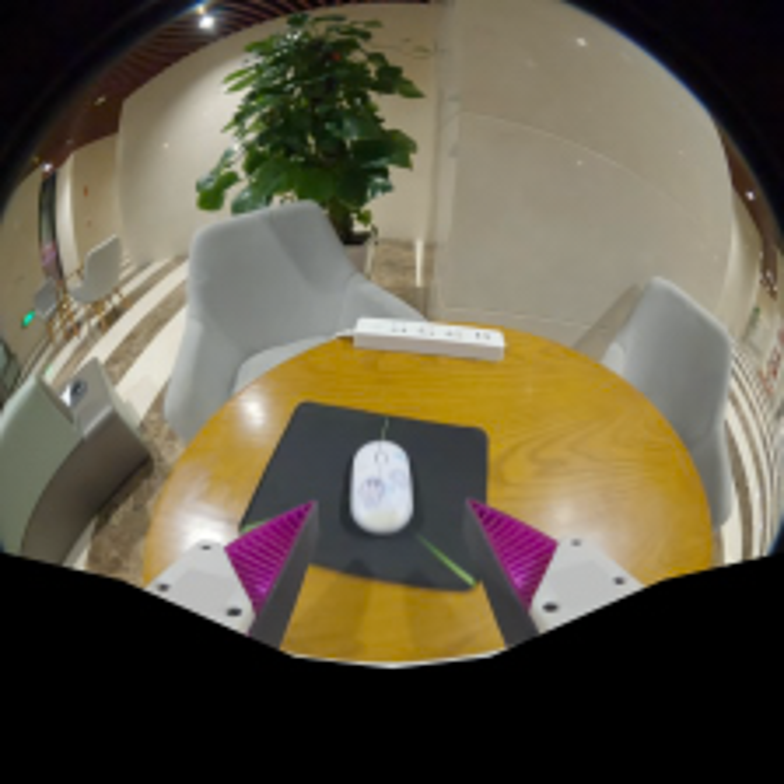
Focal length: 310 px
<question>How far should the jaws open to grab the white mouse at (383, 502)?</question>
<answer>58 millimetres.</answer>
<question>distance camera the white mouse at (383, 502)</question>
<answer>273 millimetres.</answer>
